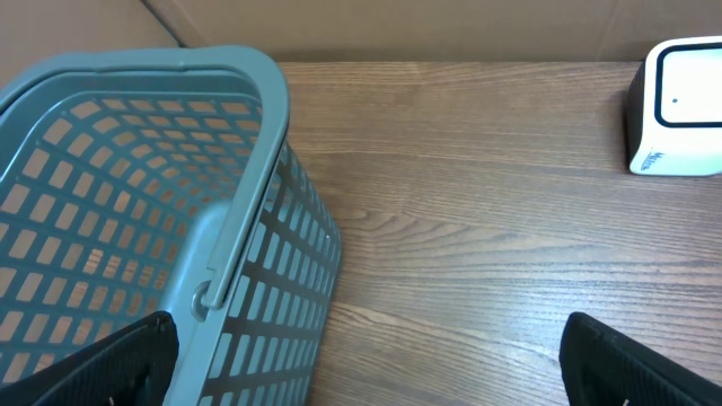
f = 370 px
1. From where the camera is, is the surface at <278, 338> the more distant one compared to the surface at <396, 131>?
A: Yes
B: No
B
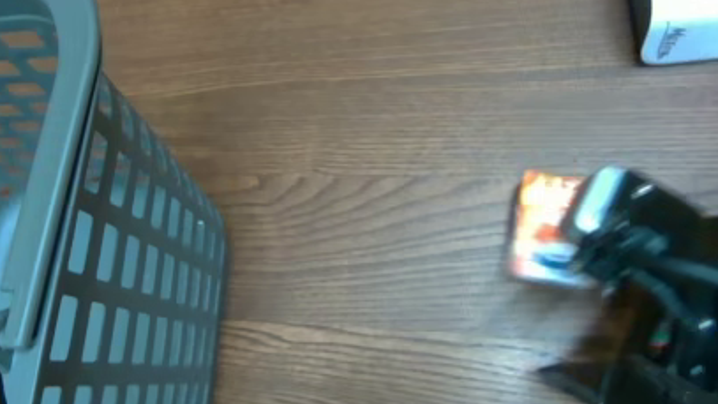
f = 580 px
2. From where the camera is, is the surface at <50, 226> the more distant one compared to the surface at <690, 60>?
A: Yes
B: No
B
